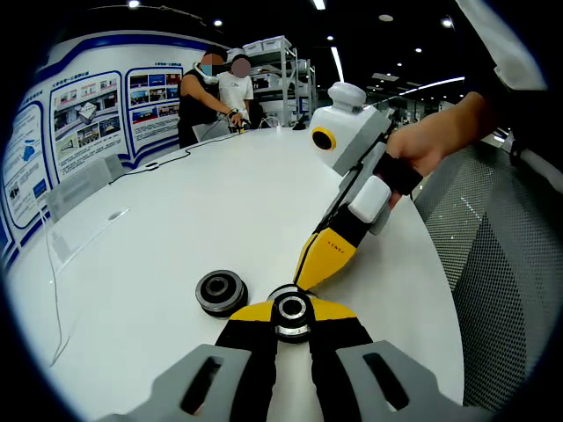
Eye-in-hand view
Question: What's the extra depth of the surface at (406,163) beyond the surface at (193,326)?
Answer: 24 mm

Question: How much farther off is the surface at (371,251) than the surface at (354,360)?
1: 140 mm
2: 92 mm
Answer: 1

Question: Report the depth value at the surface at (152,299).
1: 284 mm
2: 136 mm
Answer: 2

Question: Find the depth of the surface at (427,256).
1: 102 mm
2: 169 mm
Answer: 2

